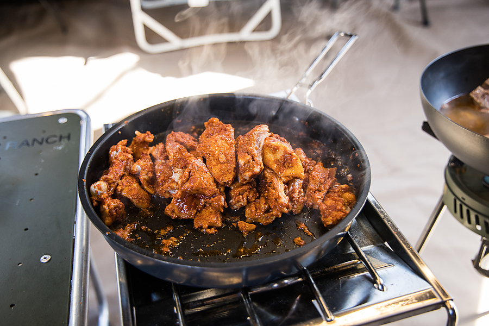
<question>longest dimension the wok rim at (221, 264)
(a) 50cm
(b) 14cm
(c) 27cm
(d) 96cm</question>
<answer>c</answer>
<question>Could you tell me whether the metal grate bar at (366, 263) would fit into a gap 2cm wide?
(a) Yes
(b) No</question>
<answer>a</answer>
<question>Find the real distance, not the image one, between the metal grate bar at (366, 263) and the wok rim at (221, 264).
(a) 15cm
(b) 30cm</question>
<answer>a</answer>
